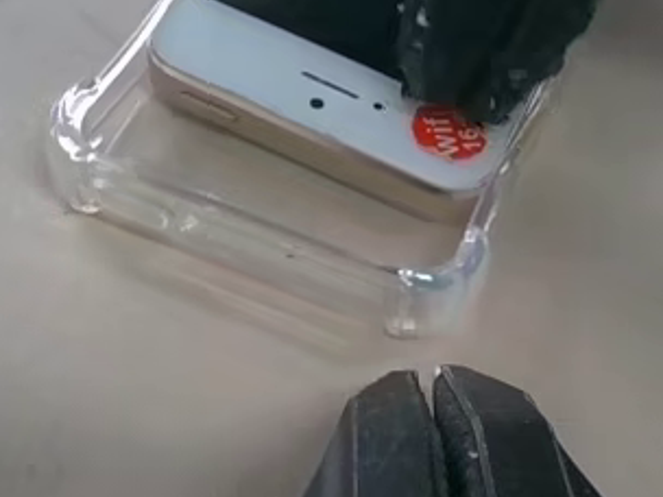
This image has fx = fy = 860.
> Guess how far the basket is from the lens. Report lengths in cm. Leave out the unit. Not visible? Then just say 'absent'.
absent
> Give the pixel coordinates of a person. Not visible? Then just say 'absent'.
absent
> please estimate depth for the surface at [561, 155]
Report lengths in cm. Leave out the unit.
13.4
> Give a pixel on the small red sticker, and its distance along the optical axis in cm. Not visible? Then just say 'absent'.
[452, 134], 12.1 centimetres
